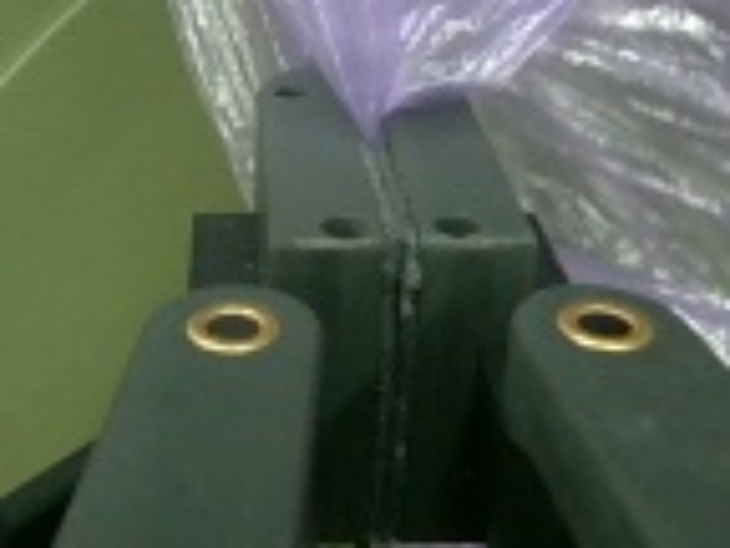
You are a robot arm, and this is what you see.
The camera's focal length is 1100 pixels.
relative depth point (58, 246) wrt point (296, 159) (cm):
10.1
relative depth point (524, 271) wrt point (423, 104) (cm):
-2.3
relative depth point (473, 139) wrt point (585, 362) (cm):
2.9
